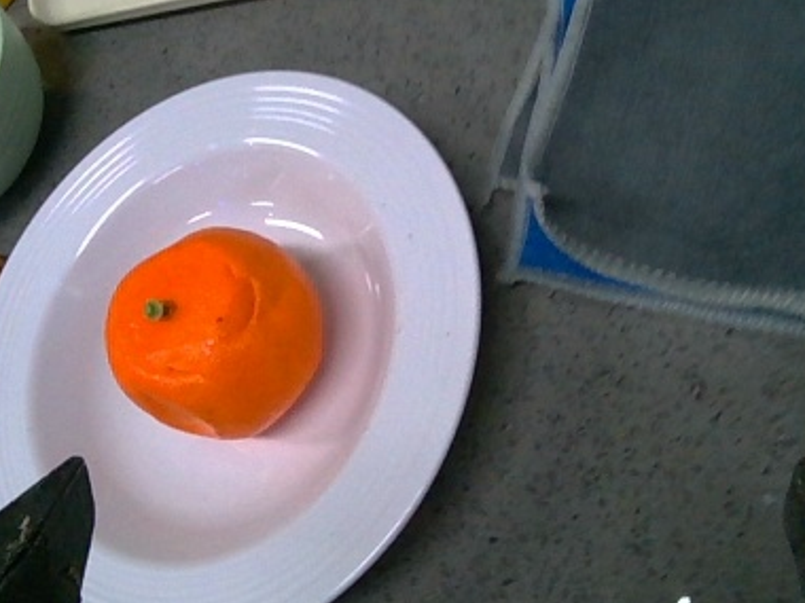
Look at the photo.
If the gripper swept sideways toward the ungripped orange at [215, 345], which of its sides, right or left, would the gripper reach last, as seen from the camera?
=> left
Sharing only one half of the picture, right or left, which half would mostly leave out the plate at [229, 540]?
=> right
